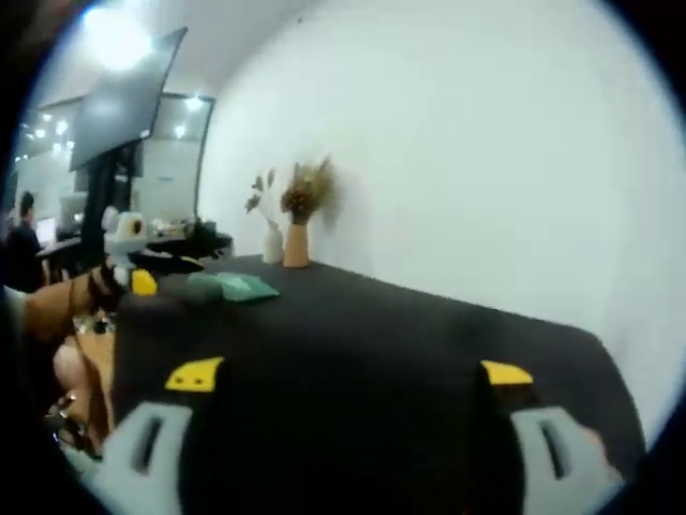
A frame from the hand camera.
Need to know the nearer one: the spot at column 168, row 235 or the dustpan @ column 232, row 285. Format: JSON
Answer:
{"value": "dustpan @ column 232, row 285"}
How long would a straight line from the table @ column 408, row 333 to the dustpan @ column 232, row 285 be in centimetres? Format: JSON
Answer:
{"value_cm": 36.9}
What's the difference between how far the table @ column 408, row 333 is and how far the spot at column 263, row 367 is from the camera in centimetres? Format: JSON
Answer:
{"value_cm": 12.2}
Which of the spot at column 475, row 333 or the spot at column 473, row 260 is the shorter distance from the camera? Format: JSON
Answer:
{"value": "spot at column 475, row 333"}
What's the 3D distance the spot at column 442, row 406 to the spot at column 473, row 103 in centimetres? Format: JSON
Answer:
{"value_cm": 67.0}
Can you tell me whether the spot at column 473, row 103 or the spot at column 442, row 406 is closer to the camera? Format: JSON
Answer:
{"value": "spot at column 442, row 406"}
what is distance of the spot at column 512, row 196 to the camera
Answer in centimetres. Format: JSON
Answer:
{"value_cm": 42.4}
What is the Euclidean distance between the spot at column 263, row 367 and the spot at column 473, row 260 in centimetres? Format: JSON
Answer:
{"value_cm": 51.1}
